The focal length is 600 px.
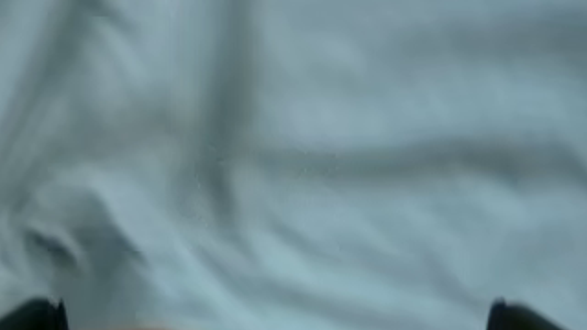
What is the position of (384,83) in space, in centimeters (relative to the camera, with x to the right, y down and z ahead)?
(3.0, -2.7, 19.6)

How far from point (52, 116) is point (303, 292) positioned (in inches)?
4.84

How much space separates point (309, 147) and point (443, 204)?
1.98 inches

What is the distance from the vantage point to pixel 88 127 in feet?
0.769

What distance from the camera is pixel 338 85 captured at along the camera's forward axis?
200mm

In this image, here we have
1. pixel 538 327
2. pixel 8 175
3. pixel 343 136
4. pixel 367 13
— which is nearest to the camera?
pixel 538 327

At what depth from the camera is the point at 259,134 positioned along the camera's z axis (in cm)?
21.6

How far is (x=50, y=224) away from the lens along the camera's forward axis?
0.262 metres

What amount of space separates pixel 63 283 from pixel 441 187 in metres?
0.176

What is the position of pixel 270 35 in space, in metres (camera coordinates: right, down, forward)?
(-0.008, -0.044, 0.199)

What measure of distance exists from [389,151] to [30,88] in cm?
14.4

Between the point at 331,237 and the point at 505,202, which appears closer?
the point at 505,202

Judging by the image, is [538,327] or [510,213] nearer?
[538,327]

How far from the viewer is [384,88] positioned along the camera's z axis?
0.197 meters

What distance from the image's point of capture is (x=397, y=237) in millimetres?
220

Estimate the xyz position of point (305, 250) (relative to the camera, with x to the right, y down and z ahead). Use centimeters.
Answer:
(0.4, 3.2, 23.2)

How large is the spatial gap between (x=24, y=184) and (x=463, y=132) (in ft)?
0.600

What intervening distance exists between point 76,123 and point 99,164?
0.062 feet

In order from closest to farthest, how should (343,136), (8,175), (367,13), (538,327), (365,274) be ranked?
(538,327) < (367,13) < (343,136) < (365,274) < (8,175)

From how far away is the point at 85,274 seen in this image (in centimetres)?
26.9

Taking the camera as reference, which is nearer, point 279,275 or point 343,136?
point 343,136

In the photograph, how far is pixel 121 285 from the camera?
26.5 centimetres

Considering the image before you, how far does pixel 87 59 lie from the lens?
22.1 centimetres
